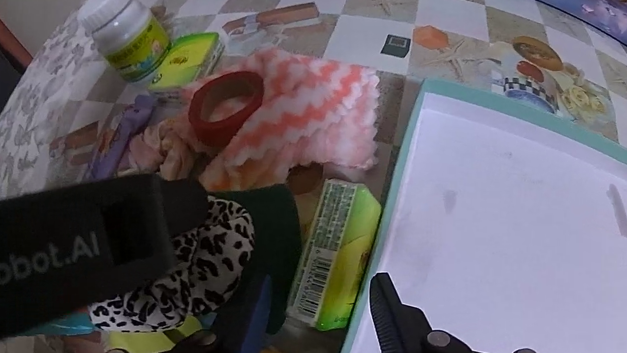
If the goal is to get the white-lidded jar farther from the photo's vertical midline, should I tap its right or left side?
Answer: Right
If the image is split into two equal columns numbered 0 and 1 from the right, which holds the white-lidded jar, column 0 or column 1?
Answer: Column 1
